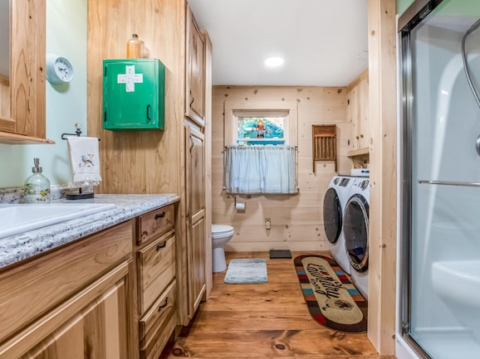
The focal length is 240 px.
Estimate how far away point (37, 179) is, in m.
1.127
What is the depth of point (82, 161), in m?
1.352
